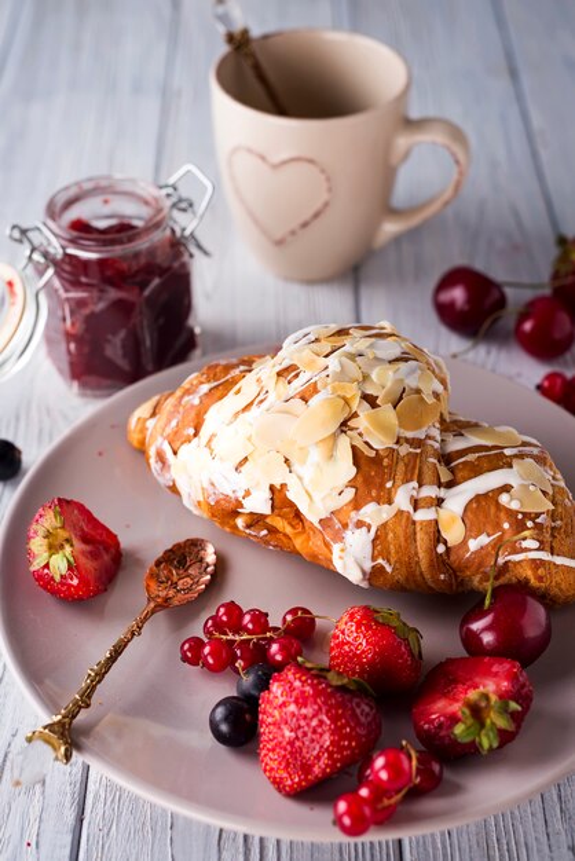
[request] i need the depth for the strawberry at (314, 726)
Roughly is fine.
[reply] I'd say 47 cm.
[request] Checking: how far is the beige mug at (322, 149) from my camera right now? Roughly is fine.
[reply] Its depth is about 67 cm.
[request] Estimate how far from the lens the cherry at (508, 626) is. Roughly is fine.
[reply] The depth is 50 cm.
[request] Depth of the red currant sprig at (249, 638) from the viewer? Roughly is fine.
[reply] It's roughly 52 cm from the lens.
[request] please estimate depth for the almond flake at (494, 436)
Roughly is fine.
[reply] It's 54 cm away.
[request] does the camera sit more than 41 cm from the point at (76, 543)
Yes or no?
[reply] Yes.
